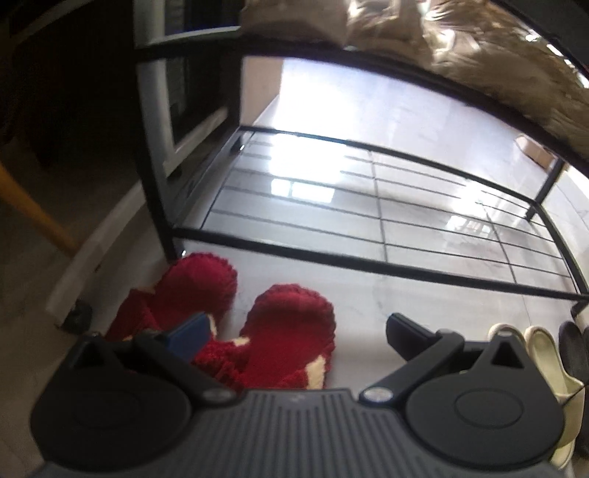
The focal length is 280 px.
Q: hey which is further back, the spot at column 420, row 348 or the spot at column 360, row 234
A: the spot at column 360, row 234
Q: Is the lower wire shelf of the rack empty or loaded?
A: Empty
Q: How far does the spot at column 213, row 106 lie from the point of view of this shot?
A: 19.4 in
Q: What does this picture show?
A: A robot gripper faces a black metal rack on a shiny pale floor, with fuzzy red slippers in front of it and pale and dark footwear at the right.
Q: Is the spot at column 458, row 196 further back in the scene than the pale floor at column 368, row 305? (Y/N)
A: Y
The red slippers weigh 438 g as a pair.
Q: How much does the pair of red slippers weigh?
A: 438 g
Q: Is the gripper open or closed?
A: Open
